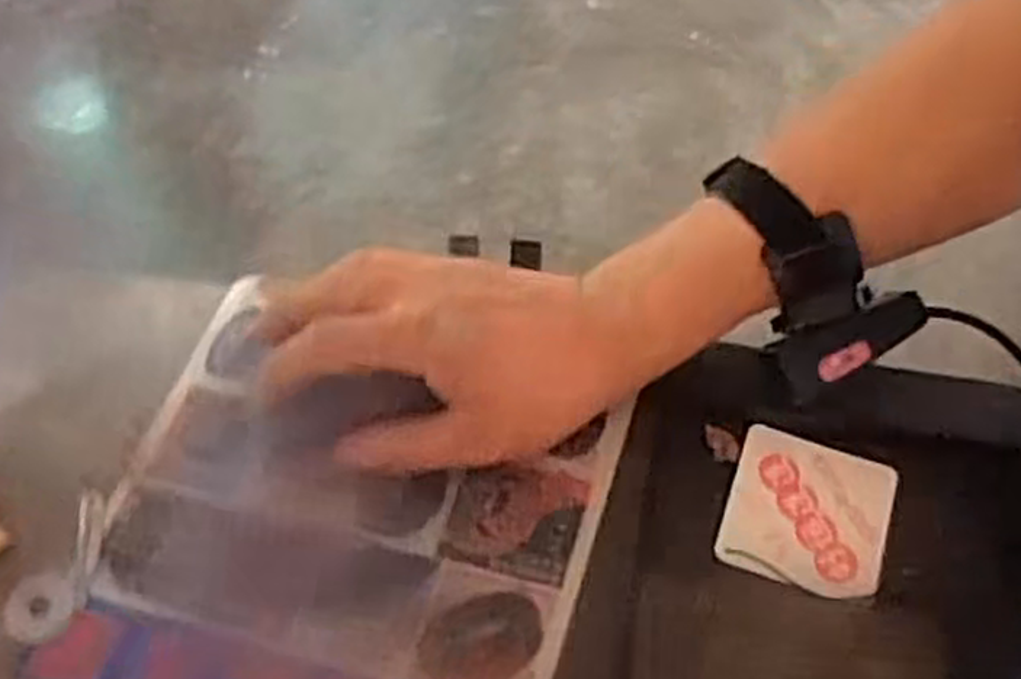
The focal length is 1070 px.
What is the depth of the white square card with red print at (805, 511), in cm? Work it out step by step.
Edge pixels: (728, 493), (885, 544)
Actual size ≈ 7.3 cm
Size in the image = sqrt((885 - 728)^2 + (544 - 493)^2) = 165 px
Depth = focal length * actual size / size in the image = 1070 * 7.3 / 165 = 47.3 cm
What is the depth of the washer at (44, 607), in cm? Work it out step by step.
Edge pixels: (39, 572), (39, 643)
Actual size ≈ 2.9 cm
Size in the image = 643 - 572 = 71 px
Depth = focal length * actual size / size in the image = 1070 * 2.9 / 71 = 43.7 cm
